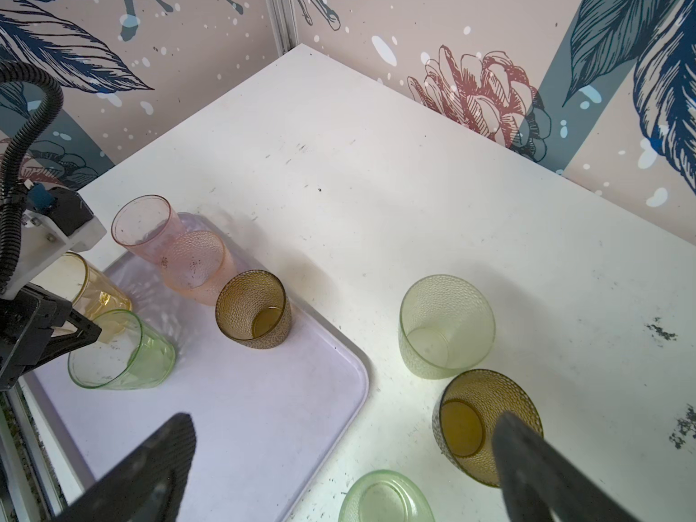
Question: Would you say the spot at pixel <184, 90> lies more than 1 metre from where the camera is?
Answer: no

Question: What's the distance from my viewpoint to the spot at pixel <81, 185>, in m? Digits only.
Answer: 0.578

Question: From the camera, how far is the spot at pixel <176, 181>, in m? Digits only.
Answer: 0.511

